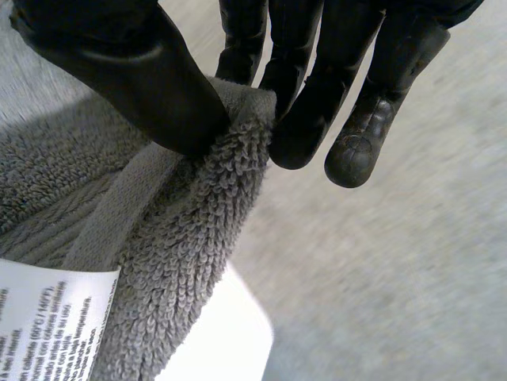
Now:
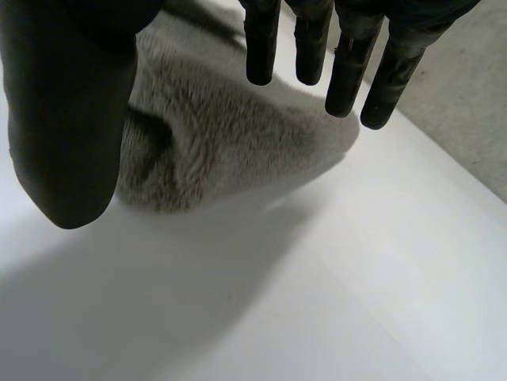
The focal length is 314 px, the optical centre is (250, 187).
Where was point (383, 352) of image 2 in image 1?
out of view
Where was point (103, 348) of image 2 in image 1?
out of view
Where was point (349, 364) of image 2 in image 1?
out of view
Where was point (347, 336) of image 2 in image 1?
out of view
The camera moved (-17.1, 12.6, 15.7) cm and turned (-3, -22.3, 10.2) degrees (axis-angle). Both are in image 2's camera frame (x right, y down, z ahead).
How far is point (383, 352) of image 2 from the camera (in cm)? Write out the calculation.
In image 1: out of view, so can't triangulate
Depth ≈ 16.6 cm
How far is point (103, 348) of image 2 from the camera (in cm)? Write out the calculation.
In image 1: out of view, so can't triangulate
Depth ≈ 11.3 cm
